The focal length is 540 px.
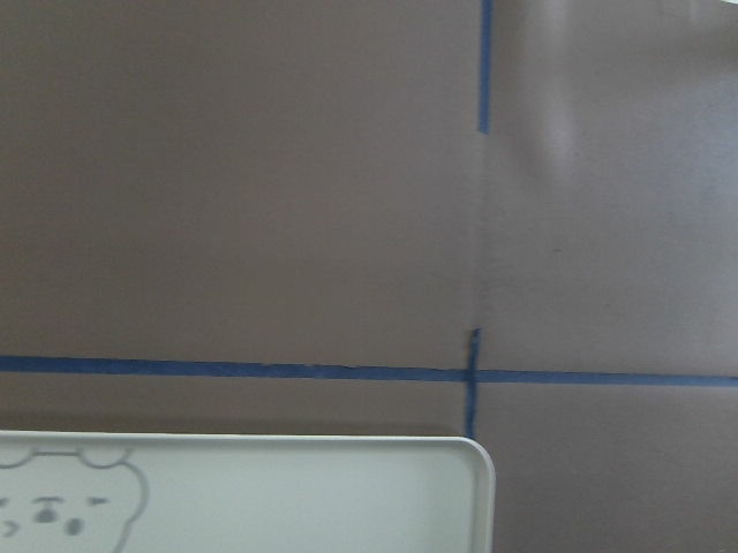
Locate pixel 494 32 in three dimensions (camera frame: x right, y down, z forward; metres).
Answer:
(0.111, -0.221, 0.479)

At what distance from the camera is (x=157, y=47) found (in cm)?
38.8

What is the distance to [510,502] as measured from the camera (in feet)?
1.42

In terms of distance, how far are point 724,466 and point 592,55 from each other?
1.345ft

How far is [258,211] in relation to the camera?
15.62 inches

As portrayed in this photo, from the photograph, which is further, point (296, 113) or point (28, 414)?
point (296, 113)

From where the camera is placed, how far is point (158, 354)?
0.36 meters

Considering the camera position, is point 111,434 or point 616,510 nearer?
point 111,434

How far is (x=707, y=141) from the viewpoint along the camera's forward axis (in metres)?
0.54

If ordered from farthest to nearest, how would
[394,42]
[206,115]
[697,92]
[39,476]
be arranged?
[697,92] → [394,42] → [206,115] → [39,476]

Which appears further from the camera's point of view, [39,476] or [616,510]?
[616,510]

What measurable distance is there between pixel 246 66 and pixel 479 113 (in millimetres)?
198

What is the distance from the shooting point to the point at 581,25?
51.0 centimetres

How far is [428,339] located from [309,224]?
0.13 metres

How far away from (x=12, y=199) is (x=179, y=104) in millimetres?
128

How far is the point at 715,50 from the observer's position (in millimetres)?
561

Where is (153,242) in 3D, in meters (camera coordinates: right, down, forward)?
(-0.150, -0.026, 0.372)

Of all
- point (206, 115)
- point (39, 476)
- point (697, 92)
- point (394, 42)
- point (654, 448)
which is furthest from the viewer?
point (697, 92)

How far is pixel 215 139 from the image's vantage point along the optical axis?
0.39 metres

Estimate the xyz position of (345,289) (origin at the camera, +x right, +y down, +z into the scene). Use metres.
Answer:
(-0.019, 0.008, 0.410)

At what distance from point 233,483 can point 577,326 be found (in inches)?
12.22

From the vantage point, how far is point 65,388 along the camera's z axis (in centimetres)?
34.5

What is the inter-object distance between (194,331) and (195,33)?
220 millimetres
